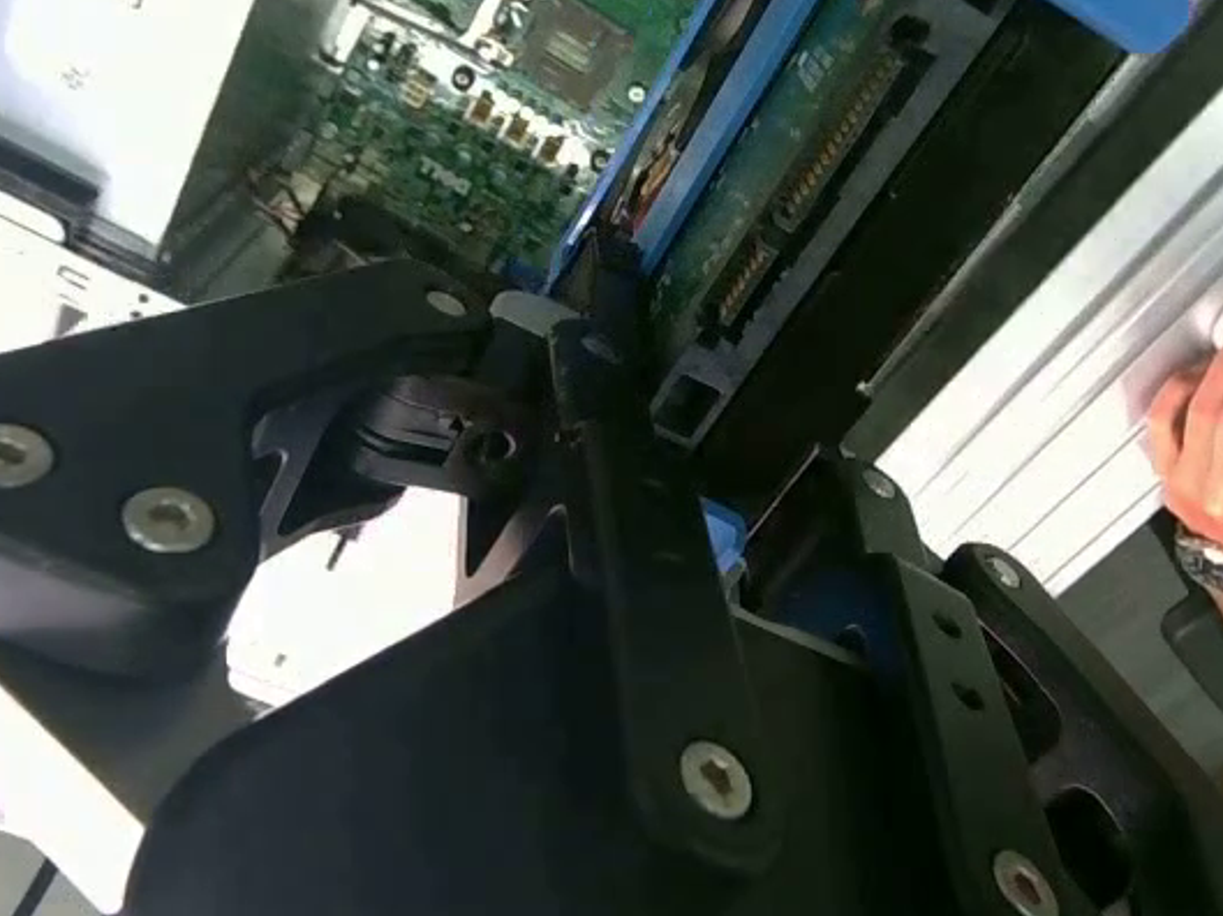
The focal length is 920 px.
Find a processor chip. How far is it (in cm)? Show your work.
Pixel: (574, 49)
Endpoints: (532, 27), (611, 75)
Apparent size = √((611 − 532)² + (75 − 27)²) = 92 px
Physical size ≈ 4.1 cm
Distance from the camera = focal length × physical size / apparent size = 920 × 4.1 / 92 = 41.0 cm
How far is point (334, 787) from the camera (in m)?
0.059
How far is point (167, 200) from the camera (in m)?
0.309
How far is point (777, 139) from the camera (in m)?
0.126
